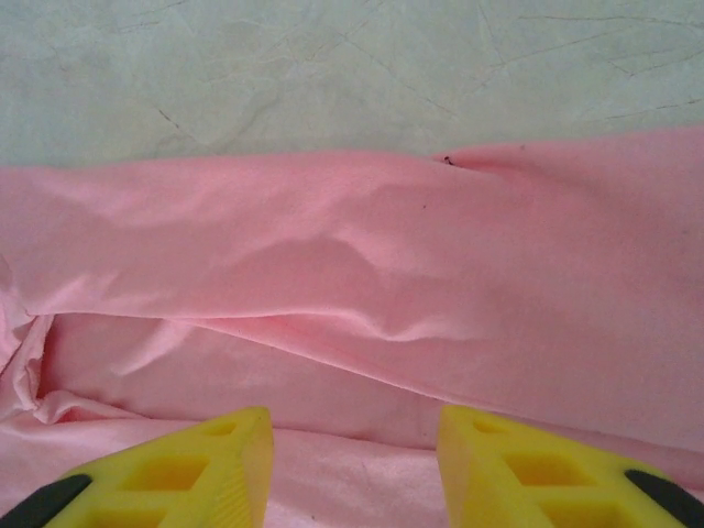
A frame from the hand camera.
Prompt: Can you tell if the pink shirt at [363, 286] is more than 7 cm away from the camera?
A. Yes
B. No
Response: A

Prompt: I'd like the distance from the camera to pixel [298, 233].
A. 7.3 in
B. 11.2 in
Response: A

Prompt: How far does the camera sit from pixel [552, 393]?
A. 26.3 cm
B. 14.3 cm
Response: B

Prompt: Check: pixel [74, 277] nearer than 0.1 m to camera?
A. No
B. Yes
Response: A

